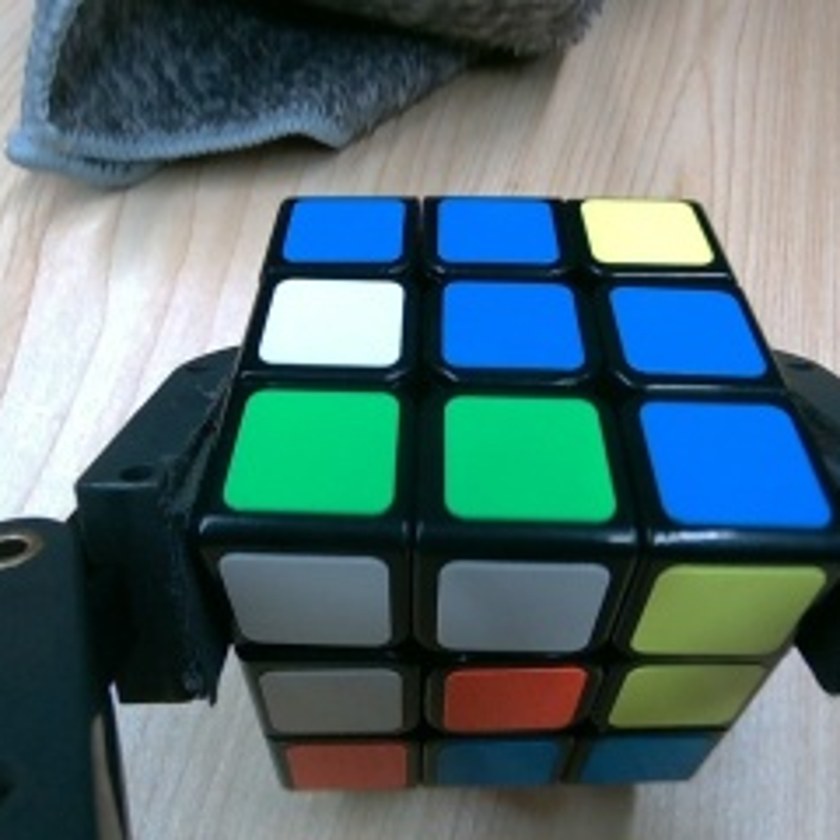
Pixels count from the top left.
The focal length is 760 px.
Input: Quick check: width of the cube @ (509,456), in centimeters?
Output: 5.9
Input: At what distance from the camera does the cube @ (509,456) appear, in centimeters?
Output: 7.3
